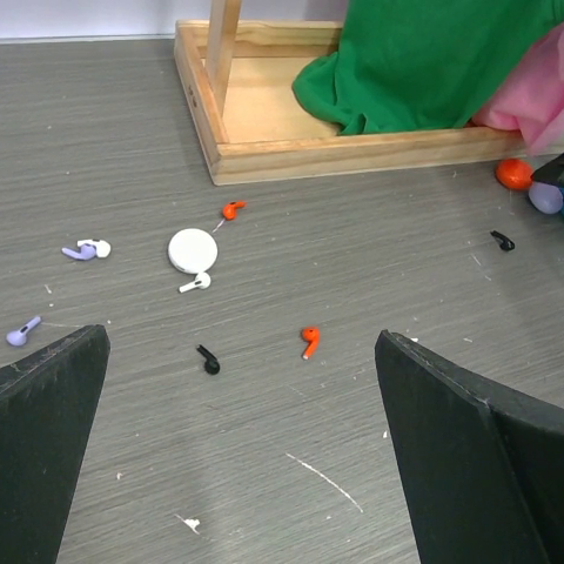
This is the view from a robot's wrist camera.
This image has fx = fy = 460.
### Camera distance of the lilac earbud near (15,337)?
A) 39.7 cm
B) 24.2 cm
A) 39.7 cm

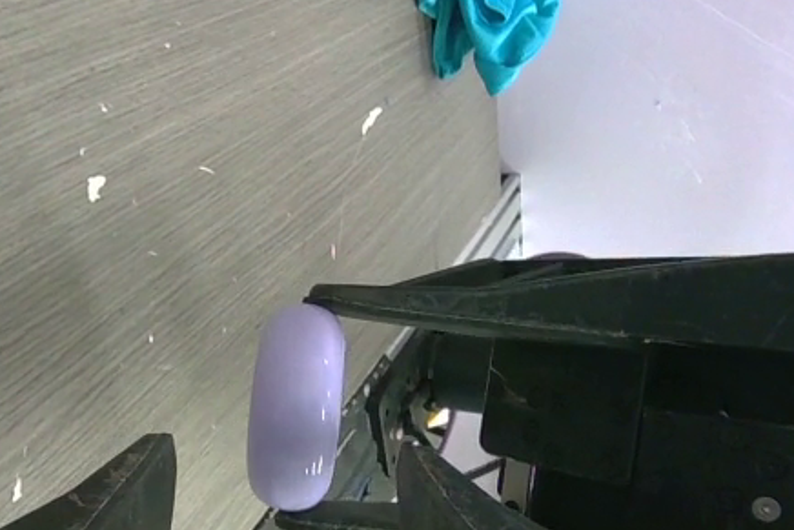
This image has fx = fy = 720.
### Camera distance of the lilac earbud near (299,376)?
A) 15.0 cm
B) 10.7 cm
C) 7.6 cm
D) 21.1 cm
A) 15.0 cm

